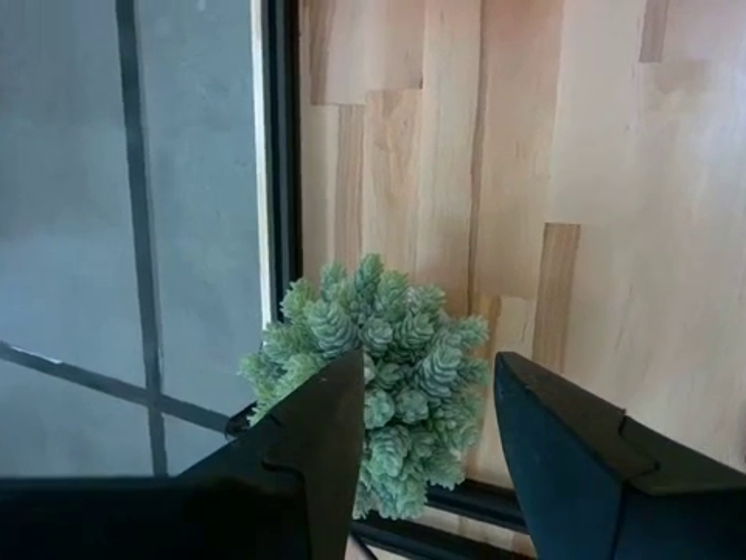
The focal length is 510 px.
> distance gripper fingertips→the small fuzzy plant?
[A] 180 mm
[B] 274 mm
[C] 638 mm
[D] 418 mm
[A] 180 mm
